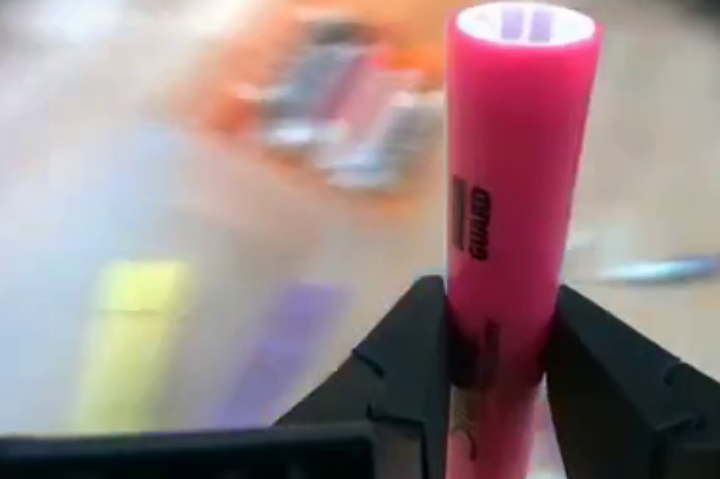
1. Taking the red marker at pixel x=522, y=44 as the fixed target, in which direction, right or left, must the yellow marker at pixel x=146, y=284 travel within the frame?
Right
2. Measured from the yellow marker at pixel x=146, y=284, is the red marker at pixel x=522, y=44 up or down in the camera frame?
Up
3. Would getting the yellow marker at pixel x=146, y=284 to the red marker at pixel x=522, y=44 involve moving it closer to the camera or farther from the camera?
Closer
